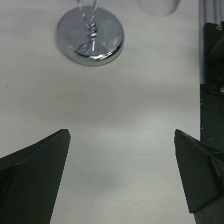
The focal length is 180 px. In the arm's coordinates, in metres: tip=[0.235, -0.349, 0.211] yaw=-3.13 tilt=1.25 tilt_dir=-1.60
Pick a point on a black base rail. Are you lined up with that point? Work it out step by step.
Black base rail: at (221, 116)
Where the gripper would land if lowered vertically: (108, 161)
Offset right in the image ≈ 0.240 m
Offset up in the image ≈ 0.095 m
Image right, in the arm's axes = (cos(yaw), sin(yaw)) = (cos(-3.13), sin(-3.13)) = (-1.000, -0.012)
Image up, in the arm's axes = (-sin(yaw), cos(yaw)) = (0.012, -1.000)
Move = offset right · image right + offset up · image up = 0.240 · (-1.000, -0.012) + 0.095 · (0.012, -1.000) = (-0.239, -0.098) m
Goal = tip + move = (0.235, -0.349) + (-0.239, -0.098) = (-0.004, -0.447) m
Distance to move = √((-0.239)² + (-0.098)²) = 0.258 m
Lined up (within 0.02 m)? 0.258 ≥ 0.02, so no
